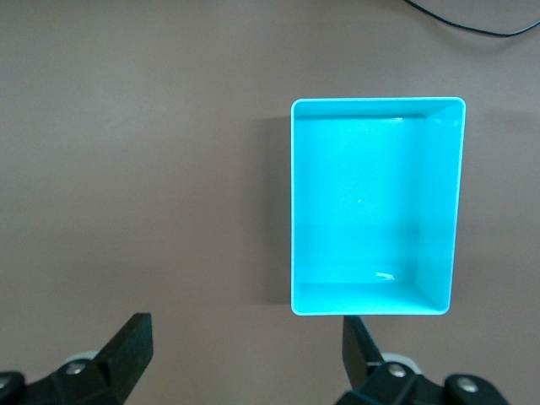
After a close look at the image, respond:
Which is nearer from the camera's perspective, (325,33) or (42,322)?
(325,33)

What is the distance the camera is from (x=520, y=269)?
0.584 m

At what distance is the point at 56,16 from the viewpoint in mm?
538

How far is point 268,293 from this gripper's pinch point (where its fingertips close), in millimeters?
451

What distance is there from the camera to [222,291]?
604mm

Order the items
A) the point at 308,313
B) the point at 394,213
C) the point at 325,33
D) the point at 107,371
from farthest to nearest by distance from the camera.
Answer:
the point at 394,213
the point at 325,33
the point at 308,313
the point at 107,371

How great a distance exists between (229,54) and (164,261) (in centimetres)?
38.1

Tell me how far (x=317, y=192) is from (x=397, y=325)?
293 mm

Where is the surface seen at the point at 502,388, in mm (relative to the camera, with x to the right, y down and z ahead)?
(440, 353, 619)

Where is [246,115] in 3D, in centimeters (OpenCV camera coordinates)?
(-4.3, -15.1, 55.5)

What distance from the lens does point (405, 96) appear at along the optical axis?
54.5 centimetres

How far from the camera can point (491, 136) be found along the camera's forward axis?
0.550 metres

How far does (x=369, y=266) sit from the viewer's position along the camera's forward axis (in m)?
0.588

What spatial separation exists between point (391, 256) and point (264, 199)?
0.249 meters

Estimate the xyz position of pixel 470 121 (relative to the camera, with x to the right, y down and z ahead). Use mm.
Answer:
(336, -139, 548)

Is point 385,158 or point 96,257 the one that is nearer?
point 385,158

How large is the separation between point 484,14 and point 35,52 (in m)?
0.746

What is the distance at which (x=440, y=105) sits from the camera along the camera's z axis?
482 mm

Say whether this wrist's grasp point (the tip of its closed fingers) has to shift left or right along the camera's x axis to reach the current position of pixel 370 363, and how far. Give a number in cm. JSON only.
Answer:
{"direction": "right", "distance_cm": 4.5}

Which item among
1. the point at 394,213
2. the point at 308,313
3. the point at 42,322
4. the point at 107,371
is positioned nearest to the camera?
the point at 107,371

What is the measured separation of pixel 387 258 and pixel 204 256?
33.0 cm

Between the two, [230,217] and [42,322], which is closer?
[230,217]

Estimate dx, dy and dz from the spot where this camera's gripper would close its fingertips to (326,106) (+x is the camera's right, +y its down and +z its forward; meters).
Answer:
(0.091, -0.204, 0.319)

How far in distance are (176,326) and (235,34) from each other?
0.534m

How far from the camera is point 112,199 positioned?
22.91 inches

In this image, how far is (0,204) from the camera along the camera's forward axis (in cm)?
58.7

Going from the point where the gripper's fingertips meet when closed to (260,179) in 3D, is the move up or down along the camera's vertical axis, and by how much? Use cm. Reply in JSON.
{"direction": "up", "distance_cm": 10.3}
